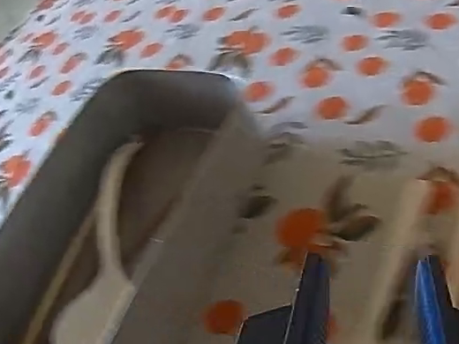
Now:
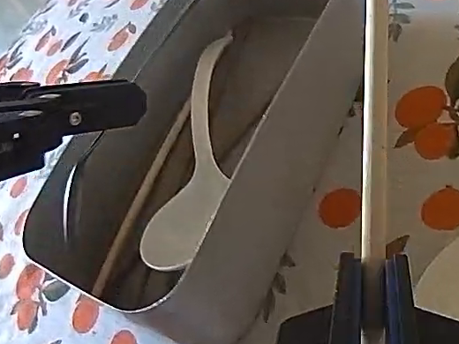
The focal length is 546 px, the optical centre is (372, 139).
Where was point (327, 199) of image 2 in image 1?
[213, 308]
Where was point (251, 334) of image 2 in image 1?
out of view
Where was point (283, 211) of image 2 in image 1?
[175, 318]
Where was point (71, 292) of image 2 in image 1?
out of view
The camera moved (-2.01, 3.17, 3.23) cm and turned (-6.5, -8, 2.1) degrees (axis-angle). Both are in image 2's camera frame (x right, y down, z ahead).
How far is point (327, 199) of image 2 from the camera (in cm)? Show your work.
Same point in image 1: (213, 308)
Lens distortion: too large to triangulate
Depth by eye ≈ 25.4 cm
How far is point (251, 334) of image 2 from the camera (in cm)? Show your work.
Same point in image 1: out of view, so can't triangulate
Depth by eye ≈ 22.4 cm
